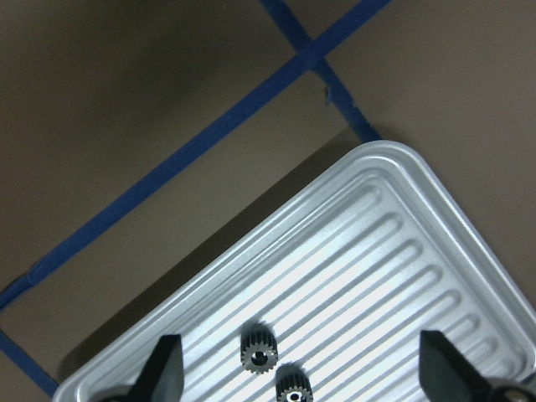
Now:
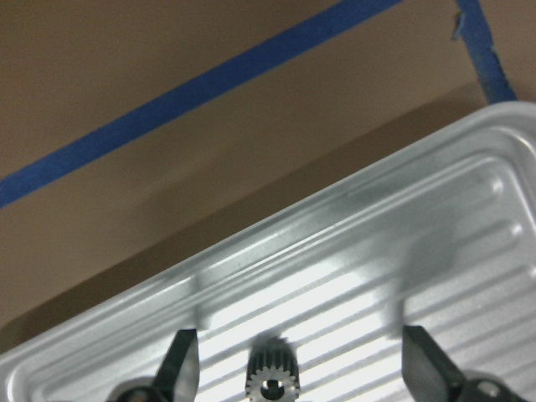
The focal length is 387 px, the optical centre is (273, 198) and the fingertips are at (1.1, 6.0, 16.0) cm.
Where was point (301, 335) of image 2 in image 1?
[273, 318]
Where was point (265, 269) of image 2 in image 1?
[238, 279]
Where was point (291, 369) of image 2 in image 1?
[269, 342]
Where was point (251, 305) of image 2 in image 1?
[234, 305]
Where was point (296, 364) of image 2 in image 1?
[273, 338]
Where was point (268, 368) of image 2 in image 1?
[253, 345]
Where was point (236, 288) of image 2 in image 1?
[221, 296]
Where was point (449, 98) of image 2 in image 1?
[334, 141]
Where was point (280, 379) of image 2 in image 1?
[263, 350]
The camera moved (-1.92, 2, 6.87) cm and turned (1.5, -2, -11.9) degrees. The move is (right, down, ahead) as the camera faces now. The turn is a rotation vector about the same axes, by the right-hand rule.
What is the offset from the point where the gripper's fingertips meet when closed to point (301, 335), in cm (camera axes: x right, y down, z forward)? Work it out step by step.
Match in image 1: (273, 318)
Lens distortion: small
Without the rotation = (273, 318) rotated by (-1.5, 2, 11.9) degrees = (260, 328)
Shift in x = 260 - 301 = -41 px
Pixels from centre = 260 - 273 = -13 px
Depth = (focal length · move right - pixels from centre · move ahead) / shift = (387 · (-1.92) - (-13) · 6.87) / (-41) = (-743.04 - (-89.31)) / (-41) = -653.73 / (-41) = 15.9 cm
Right of the camera = (x - centre x) · depth / focal length = (301 - 273) · 15.9 / 387 = 1.2 cm
Down from the camera = (y - centre y) · depth / focal length = (335 - 198) · 15.9 / 387 = 5.6 cm
Offset = (right, down, depth) - fingertips = (1.2, 5.6, 15.9) - (1.1, 6.0, 16.0) = (0.1, -0.4, -0.1) cm
Would closing now pinch that exact spot? yes
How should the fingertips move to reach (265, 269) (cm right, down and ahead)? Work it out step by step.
Match in image 1: (238, 279)
Lens distortion: small
Without the rotation = (238, 279) rotated by (-1.5, 2, 11.9) degrees = (234, 282)
Shift in x = 234 - 265 = -31 px
Pixels from centre = 234 - 273 = -39 px
Depth = (focal length · move right - pixels from centre · move ahead) / shift = (387 · (-1.92) - (-39) · 6.87) / (-31) = (-743.04 - (-267.93)) / (-31) = -475.11 / (-31) = 15.3 cm
Right of the camera = (x - centre x) · depth / focal length = (265 - 273) · 15.3 / 387 = -0.3 cm
Down from the camera = (y - centre y) · depth / focal length = (269 - 198) · 15.3 / 387 = 2.8 cm
Offset = (right, down, depth) - fingertips = (-0.3, 2.8, 15.3) - (1.1, 6.0, 16.0) = (-1.4, -3.2, -0.7) cm
Would closing now pinch that exact spot? no
